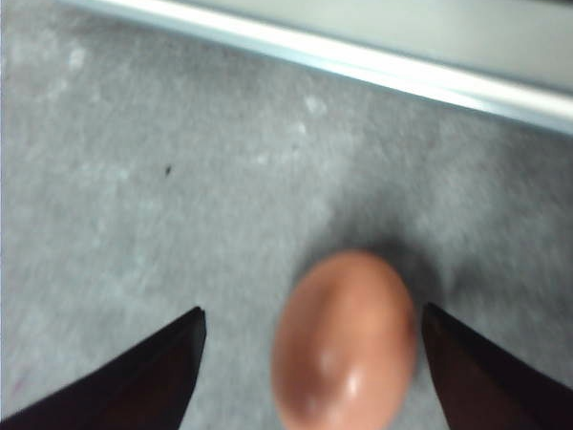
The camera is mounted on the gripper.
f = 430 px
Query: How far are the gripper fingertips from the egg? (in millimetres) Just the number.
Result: 11
